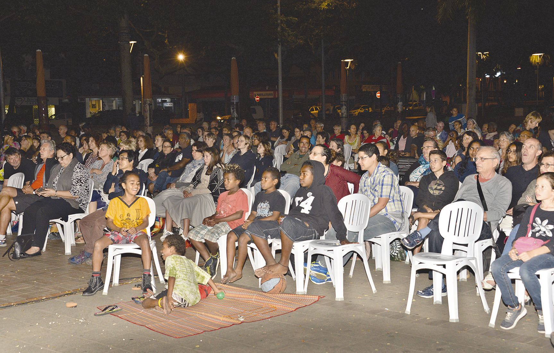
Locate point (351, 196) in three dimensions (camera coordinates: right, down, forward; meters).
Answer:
(0.82, 0.22, 6.82)

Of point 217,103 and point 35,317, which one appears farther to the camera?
point 217,103

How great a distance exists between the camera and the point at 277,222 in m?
6.79

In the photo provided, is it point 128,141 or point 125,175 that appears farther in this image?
point 128,141

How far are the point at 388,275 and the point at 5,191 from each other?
5.68 meters

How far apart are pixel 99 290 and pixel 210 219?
57.7 inches

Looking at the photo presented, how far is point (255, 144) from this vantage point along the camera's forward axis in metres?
14.1

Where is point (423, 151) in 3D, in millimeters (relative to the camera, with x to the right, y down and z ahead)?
(2009, -345, 8469)

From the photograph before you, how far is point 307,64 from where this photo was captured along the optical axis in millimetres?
40750

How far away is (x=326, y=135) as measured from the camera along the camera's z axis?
13.2 meters

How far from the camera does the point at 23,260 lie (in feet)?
27.0

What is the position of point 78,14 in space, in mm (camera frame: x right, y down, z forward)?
(-8154, -6659, 25375)

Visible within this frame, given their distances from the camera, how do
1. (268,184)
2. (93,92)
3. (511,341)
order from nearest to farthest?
(511,341) → (268,184) → (93,92)

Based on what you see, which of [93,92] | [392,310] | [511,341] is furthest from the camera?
[93,92]

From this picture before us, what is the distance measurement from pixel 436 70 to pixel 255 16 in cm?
2009

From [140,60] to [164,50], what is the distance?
1544 cm

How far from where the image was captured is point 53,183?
8.84 m

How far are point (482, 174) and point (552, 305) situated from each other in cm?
196

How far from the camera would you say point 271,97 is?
3797 cm

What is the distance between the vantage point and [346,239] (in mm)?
6445

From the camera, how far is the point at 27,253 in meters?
8.38

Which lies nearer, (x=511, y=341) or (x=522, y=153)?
(x=511, y=341)

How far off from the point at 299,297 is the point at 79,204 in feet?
13.2
